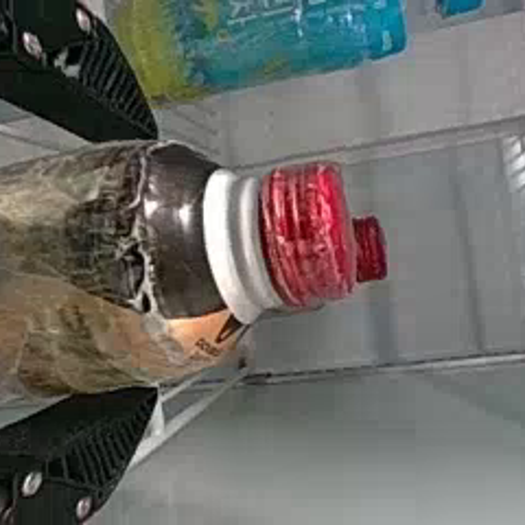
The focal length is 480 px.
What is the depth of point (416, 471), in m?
0.202
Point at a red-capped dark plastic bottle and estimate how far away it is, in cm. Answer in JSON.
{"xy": [117, 252], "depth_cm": 10.9}
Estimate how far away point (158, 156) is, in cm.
12.8
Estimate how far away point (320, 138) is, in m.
0.416
